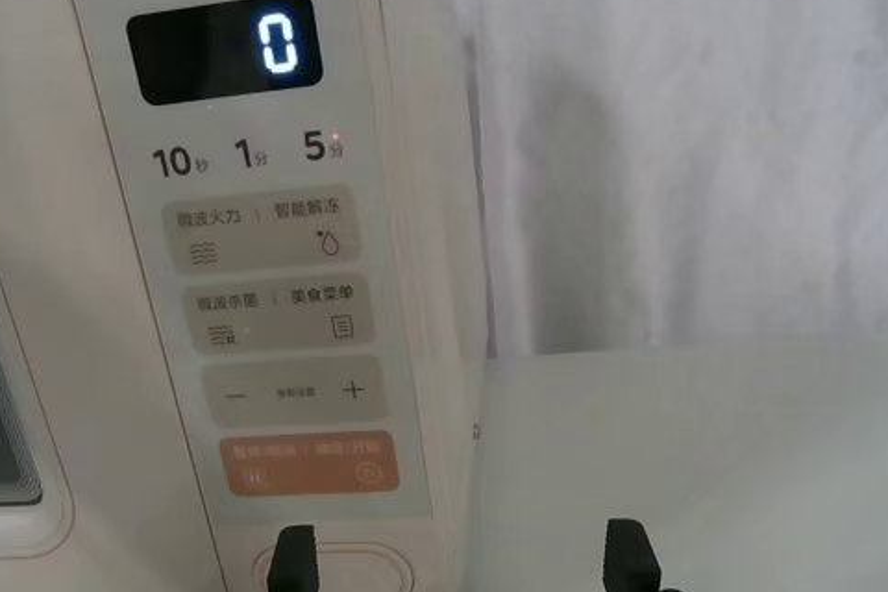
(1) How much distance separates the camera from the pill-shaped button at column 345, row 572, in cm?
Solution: Roughly 25.2 cm from the viewpoint.
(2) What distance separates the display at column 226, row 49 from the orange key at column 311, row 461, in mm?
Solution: The distance is about 128 mm.
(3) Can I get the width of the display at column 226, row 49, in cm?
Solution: Something like 2.4 cm.
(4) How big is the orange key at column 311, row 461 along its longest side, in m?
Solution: It comes to about 0.058 m.
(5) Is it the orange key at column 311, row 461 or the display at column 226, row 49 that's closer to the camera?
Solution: That's the display.
